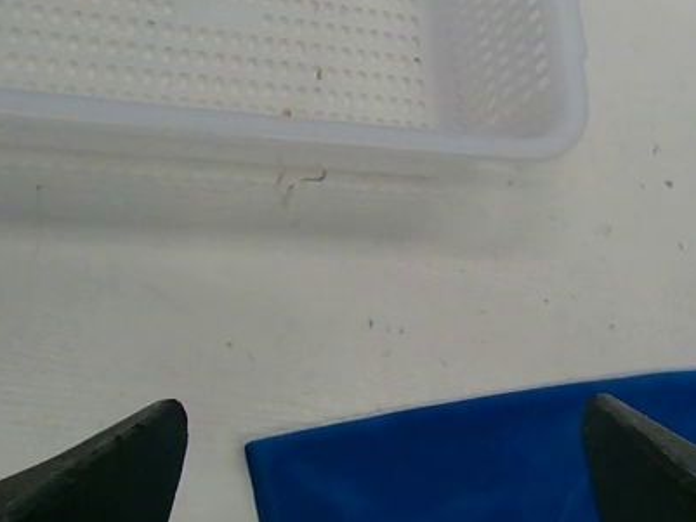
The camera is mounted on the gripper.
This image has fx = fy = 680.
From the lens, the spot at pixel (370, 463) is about 35 cm away.
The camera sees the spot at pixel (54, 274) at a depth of 35 cm.
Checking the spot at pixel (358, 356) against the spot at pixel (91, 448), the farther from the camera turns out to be the spot at pixel (358, 356).
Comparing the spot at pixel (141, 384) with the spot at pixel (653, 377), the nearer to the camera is the spot at pixel (141, 384).
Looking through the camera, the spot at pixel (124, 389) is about 34 cm away.
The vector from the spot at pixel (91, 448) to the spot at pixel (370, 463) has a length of 25 cm.
